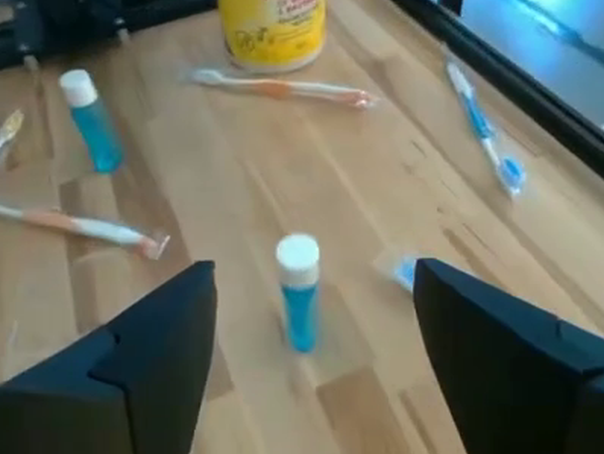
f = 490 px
tcp to the white-capped tube at (298, 289) along the approach axis, how far about 12.9 centimeters
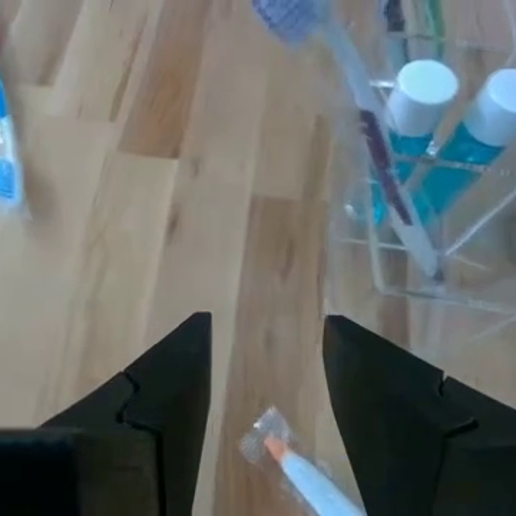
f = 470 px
tcp to the wrapped orange-tipped toothbrush at (300, 470) along the approach axis, how far about 6.7 centimeters
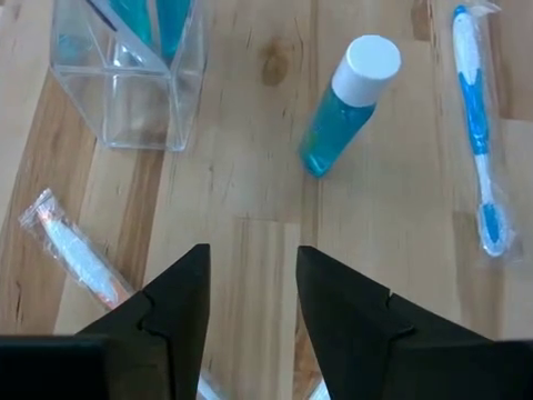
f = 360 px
tcp to the wrapped pink toothbrush at (76, 255) along the approach axis, how far about 8.4 centimeters
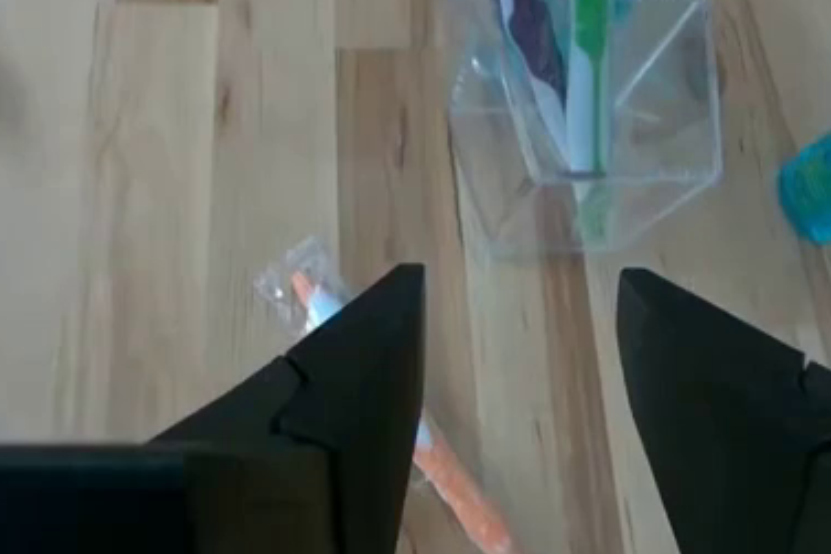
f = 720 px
tcp to the orange toothbrush at (461, 499) along the approach axis, how far about 8.4 centimeters
